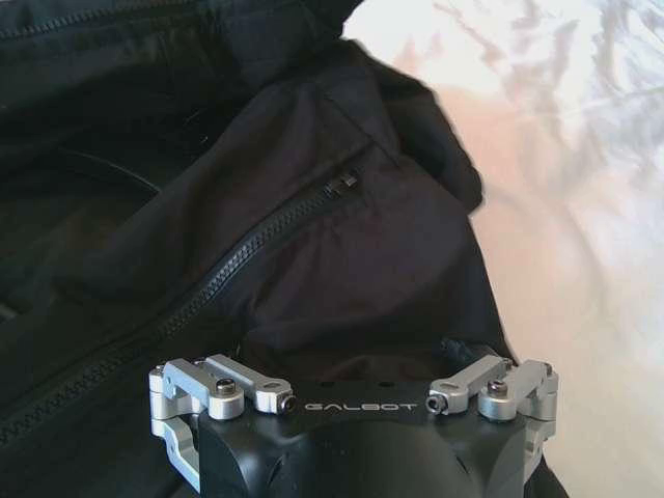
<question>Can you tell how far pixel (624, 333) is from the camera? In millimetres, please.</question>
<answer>Pixel (624, 333) sits about 278 mm away.</answer>
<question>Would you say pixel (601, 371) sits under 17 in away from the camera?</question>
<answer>yep</answer>
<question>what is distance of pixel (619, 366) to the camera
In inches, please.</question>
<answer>Depth: 10.3 in.</answer>
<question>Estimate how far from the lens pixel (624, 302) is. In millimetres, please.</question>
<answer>294 mm.</answer>
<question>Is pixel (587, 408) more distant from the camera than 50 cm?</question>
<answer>nope</answer>
